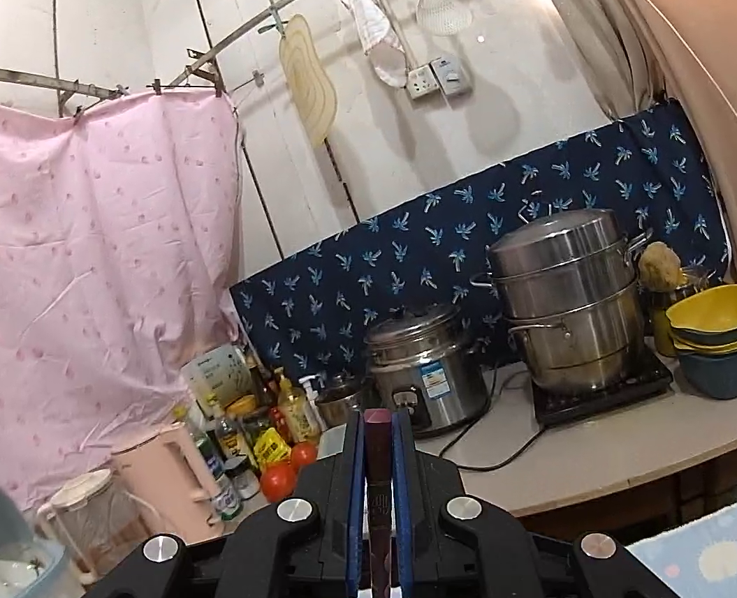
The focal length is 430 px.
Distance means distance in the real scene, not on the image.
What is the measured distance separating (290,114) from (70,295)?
86.9 cm

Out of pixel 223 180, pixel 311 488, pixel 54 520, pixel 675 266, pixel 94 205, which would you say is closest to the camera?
pixel 311 488

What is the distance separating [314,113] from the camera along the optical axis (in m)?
1.054

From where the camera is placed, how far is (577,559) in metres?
0.059

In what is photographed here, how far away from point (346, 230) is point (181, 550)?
3.790ft

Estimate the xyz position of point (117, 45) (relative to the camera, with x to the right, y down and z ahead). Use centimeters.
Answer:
(-96.0, -97.9, 123.4)

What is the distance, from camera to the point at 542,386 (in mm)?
802

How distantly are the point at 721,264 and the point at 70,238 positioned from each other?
1555 mm

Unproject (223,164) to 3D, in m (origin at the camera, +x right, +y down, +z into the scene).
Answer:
(-0.471, -0.439, 1.303)

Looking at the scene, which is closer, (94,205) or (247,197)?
(94,205)

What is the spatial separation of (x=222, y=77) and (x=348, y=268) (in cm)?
85.2

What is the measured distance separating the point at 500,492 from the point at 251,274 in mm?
1084

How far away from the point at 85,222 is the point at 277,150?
0.656 meters

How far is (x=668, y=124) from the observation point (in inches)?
33.10

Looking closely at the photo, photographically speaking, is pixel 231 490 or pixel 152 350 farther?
pixel 152 350

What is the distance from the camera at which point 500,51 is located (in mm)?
1077

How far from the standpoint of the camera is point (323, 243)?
1.224 meters

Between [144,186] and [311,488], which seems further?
[144,186]

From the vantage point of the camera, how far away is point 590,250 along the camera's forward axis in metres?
0.680

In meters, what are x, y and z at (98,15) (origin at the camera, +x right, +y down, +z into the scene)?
(-1.037, -1.102, 1.148)

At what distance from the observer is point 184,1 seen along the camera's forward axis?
134.0 centimetres

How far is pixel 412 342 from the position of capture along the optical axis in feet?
2.991

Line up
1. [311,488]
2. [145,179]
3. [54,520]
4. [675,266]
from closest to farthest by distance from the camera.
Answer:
[311,488]
[54,520]
[675,266]
[145,179]
